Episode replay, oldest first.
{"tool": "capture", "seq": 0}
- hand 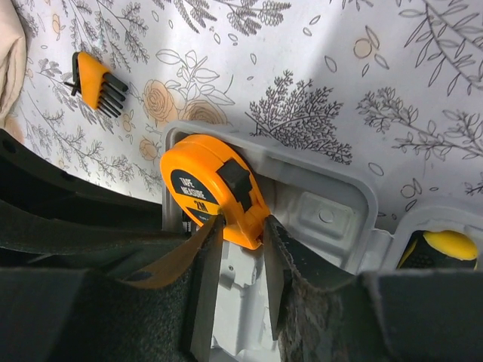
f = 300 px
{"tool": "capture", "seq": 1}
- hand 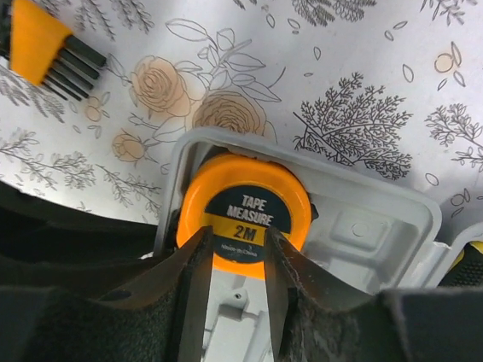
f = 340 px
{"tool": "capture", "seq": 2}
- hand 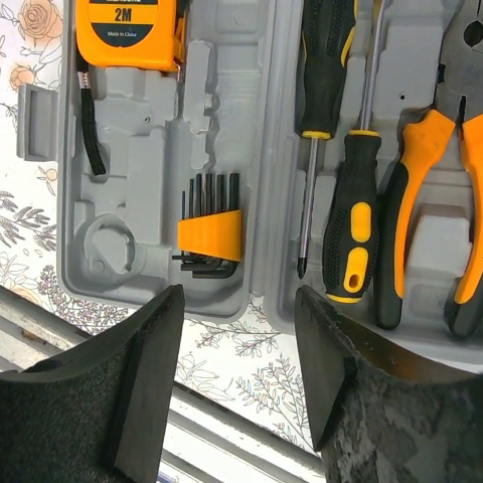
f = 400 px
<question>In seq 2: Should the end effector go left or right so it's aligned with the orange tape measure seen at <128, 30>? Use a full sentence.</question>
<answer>Relative to my fingers, the orange tape measure seen at <128, 30> is on my left.</answer>
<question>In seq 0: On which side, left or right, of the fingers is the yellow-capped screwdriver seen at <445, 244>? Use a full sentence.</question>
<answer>The yellow-capped screwdriver seen at <445, 244> is positioned to the gripper's right.</answer>
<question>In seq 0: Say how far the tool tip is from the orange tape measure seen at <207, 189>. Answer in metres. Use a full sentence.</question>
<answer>The distance from the fingertips to the orange tape measure seen at <207, 189> is 0.026 m.</answer>
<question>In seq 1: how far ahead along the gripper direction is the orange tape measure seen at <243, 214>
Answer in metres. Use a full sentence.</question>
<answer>The approach-axis offset between the TCP and the orange tape measure seen at <243, 214> is 0.005 m.</answer>
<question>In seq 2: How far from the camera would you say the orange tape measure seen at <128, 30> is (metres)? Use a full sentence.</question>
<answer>Looking through the camera, the orange tape measure seen at <128, 30> is about 0.209 m away.</answer>
